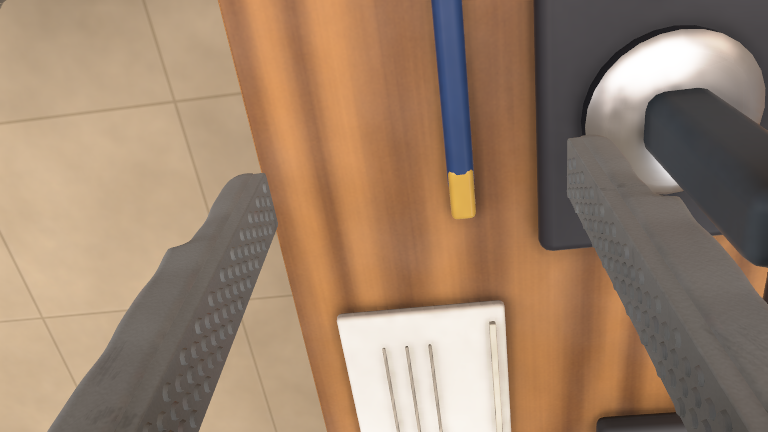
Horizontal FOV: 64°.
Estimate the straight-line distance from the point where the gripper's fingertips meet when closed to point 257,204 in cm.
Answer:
4.3

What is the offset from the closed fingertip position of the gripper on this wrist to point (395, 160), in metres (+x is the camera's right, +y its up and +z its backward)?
(-0.003, 0.020, -0.154)

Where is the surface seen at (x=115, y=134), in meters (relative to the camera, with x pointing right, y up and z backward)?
(-0.509, 0.154, -1.159)

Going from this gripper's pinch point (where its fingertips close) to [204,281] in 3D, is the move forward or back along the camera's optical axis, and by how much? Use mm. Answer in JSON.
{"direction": "back", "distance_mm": 46}

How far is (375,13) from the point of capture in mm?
287

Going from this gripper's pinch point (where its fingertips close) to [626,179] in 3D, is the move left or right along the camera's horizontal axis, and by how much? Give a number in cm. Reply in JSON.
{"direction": "right", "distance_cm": 4.4}

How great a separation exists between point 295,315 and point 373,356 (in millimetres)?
999

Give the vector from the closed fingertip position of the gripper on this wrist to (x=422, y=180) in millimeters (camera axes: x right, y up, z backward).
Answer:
(12, 10, -159)

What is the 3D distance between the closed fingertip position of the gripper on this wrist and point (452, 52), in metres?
0.136

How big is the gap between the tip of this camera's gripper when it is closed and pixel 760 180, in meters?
0.112

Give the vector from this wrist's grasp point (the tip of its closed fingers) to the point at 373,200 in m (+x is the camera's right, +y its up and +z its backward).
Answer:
(-0.015, -0.001, -0.166)

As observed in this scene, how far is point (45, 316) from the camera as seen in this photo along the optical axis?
1.377m

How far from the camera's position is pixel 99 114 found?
114.1 cm

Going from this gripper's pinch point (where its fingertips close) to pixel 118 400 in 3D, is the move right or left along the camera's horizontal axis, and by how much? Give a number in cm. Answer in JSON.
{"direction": "left", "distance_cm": 4.9}

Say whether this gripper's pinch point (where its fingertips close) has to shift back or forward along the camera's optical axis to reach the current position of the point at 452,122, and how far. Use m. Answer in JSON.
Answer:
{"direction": "forward", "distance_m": 0.133}

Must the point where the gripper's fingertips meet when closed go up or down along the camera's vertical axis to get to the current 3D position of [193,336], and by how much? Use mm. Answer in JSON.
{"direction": "down", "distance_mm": 31}

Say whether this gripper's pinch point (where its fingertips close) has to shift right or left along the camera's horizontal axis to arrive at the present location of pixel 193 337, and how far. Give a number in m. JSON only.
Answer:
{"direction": "left", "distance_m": 0.043}

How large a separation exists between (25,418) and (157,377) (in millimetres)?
1746

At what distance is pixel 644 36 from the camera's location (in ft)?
0.890

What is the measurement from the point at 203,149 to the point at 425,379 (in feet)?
2.941
